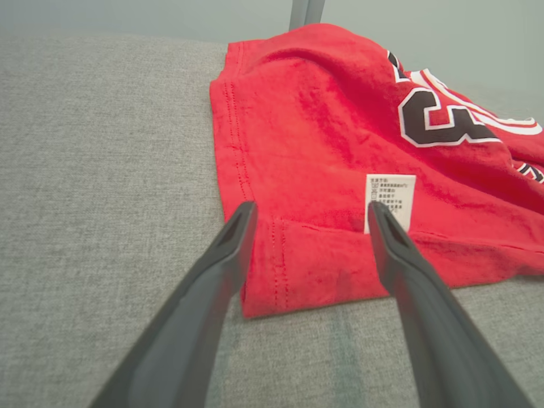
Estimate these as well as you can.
From the viewpoint of this photo, the point at (428, 217) is 6.4 inches away.
The real-world distance between the point at (413, 149) and the point at (238, 174) is approximately 4.9 inches.
Measured from the camera, the point at (539, 261) is 5.6 inches away.
The picture puts the point at (413, 149) at a depth of 7.4 inches.
The z-distance from the camera to the point at (238, 174) is 6.5 inches.
The picture puts the point at (455, 249) at a depth of 5.6 inches.
distance from the point at (428, 217) to the point at (455, 249) is roughly 1.1 inches
